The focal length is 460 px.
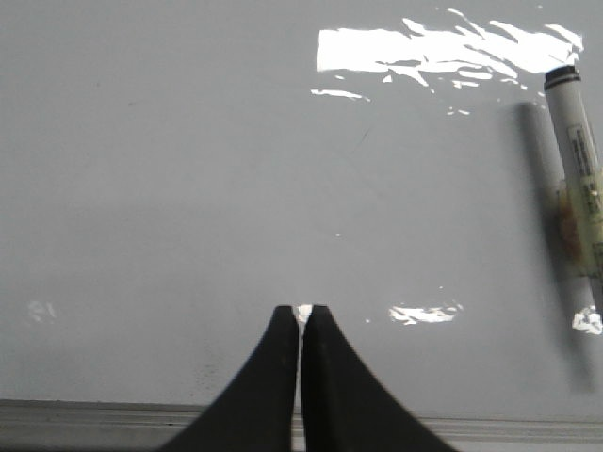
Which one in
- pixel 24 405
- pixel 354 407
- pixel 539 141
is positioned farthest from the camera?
pixel 539 141

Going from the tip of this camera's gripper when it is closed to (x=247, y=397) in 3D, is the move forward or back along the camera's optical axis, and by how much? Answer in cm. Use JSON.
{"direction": "back", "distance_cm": 4.3}

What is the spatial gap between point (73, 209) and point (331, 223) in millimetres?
116

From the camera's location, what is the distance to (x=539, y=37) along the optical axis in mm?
234

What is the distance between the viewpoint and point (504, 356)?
0.211 metres

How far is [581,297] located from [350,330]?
4.24 inches

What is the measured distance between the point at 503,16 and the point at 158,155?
182 mm

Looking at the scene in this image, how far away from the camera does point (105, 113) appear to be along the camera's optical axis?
0.215 meters

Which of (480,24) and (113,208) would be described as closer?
(113,208)

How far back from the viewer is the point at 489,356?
21.1 centimetres

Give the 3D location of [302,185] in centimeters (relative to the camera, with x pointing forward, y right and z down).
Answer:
(21.7, 0.0, -1.0)

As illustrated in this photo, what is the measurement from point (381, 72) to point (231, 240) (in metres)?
0.108

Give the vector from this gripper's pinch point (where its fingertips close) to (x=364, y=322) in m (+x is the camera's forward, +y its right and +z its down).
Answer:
(0.094, 0.029, 0.019)

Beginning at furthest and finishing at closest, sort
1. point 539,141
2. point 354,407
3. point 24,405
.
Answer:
point 539,141
point 24,405
point 354,407

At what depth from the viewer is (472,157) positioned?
0.730ft

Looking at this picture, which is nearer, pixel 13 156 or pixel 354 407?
pixel 354 407

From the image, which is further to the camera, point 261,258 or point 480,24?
point 480,24

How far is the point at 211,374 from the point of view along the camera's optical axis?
8.03 inches

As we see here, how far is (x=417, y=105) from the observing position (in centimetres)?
22.5

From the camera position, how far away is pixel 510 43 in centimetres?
23.3

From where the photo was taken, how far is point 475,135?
0.735 feet

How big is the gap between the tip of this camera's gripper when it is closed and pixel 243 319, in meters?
0.096

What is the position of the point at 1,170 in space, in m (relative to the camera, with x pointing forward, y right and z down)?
(0.209, -0.134, -0.016)

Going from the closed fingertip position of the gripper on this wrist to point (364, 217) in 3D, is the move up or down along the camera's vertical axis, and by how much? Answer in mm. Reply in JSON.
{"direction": "up", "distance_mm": 28}

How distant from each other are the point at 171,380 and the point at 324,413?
0.151 metres

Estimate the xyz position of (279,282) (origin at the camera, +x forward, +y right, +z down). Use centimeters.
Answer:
(21.0, -1.0, 3.4)

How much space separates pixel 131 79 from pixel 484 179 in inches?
6.79
